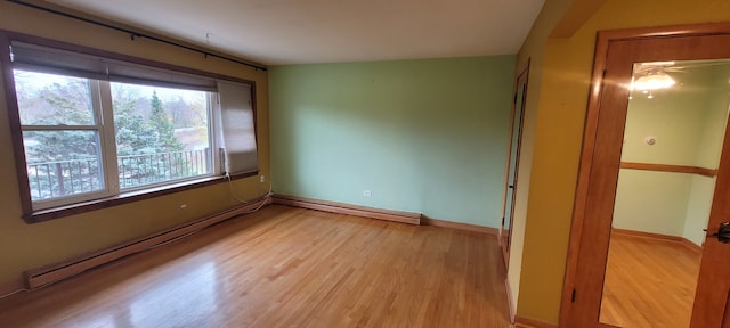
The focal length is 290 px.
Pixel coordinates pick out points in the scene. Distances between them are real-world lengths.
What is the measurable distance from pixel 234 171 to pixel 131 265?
1779 millimetres

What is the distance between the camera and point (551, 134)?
1.86 meters

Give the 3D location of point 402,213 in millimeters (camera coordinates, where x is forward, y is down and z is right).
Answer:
(4285, 731, 546)

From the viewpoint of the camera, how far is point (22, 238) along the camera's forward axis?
7.75 ft

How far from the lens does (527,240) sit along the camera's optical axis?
202cm

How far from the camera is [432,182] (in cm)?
411

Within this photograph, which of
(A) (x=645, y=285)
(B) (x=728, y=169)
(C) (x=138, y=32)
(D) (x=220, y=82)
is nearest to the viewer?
(B) (x=728, y=169)

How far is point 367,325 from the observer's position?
209cm

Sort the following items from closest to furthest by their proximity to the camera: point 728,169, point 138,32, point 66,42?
point 728,169
point 66,42
point 138,32

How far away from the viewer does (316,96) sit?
15.1 ft

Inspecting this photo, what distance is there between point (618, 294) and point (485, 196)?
198 cm

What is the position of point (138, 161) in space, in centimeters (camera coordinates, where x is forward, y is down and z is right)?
(329, -3, -256)

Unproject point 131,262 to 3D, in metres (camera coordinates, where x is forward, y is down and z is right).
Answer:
(2.89, 0.98, -2.32)

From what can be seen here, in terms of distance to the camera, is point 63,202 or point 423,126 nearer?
point 63,202

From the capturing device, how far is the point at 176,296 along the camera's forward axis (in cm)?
235

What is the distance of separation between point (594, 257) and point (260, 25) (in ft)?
10.5

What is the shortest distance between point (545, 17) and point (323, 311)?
261cm

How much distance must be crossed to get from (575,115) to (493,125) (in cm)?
195

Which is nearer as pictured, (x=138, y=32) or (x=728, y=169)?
(x=728, y=169)

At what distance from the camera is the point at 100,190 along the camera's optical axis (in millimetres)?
2908

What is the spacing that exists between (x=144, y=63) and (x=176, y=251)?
6.68 feet

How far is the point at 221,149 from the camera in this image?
4.21 meters

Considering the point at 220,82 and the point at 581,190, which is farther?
the point at 220,82
